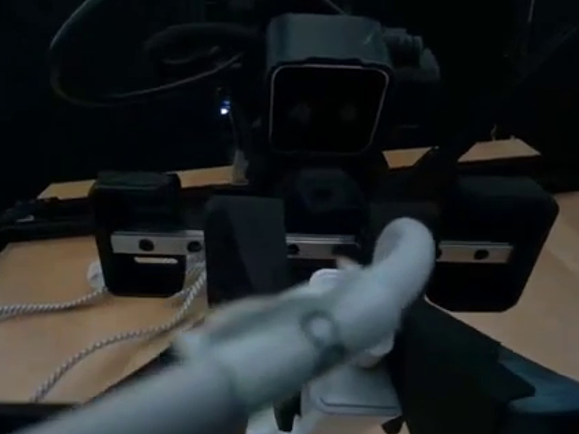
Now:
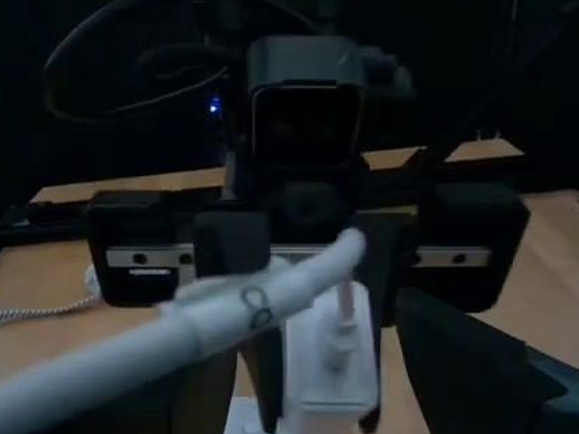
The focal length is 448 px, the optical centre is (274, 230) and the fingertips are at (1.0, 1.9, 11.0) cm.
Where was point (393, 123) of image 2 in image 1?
[416, 110]
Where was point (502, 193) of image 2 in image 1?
[530, 187]
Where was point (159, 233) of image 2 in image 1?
[166, 218]
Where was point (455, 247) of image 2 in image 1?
[477, 242]
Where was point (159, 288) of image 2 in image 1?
[164, 277]
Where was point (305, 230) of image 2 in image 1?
[322, 220]
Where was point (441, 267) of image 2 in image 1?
[462, 263]
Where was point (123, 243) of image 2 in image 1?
[128, 227]
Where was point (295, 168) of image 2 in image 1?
[313, 154]
